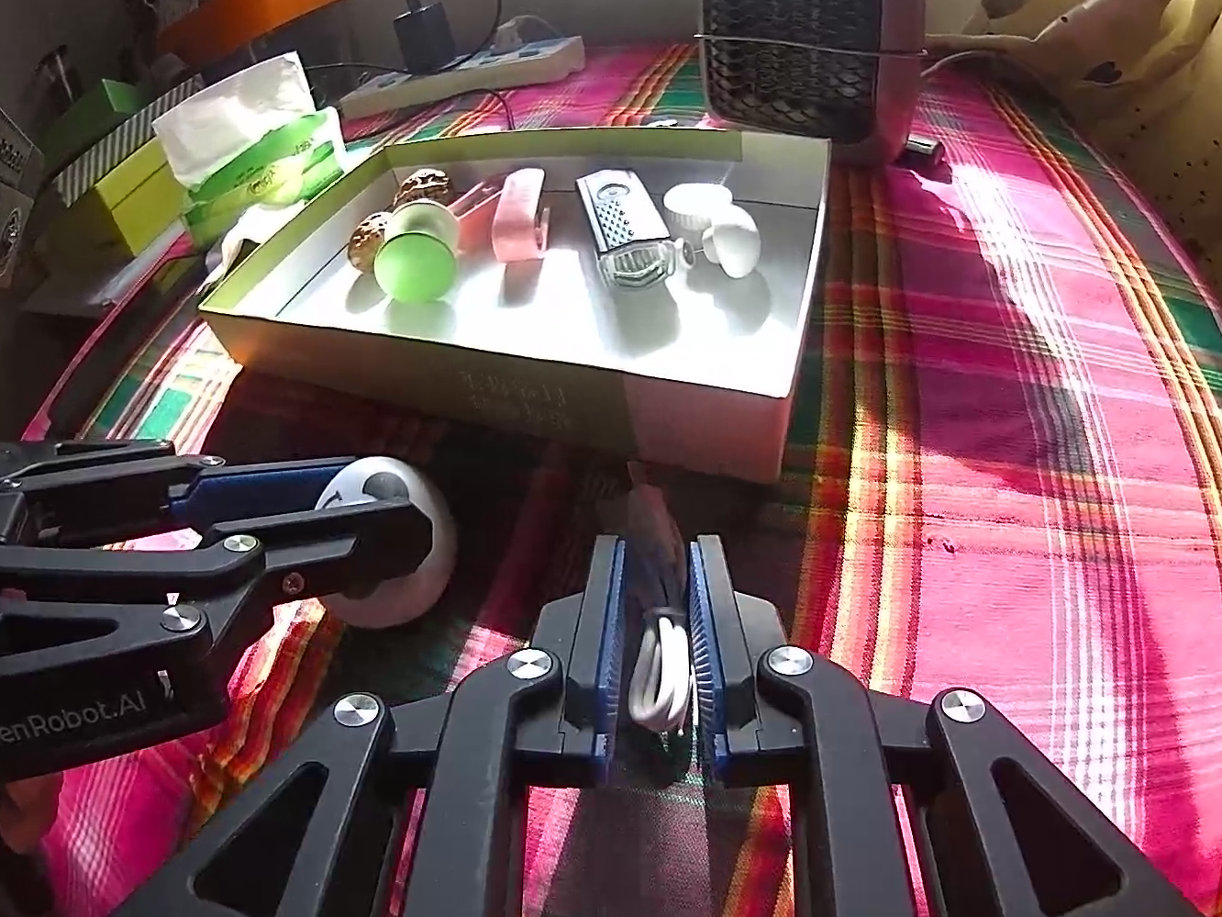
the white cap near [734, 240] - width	2.1 centimeters
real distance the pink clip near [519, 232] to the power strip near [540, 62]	29.8 centimeters
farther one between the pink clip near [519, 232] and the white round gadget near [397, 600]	the pink clip
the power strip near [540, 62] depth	40.4 centimeters
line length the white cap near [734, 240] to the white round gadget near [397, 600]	15.3 centimeters
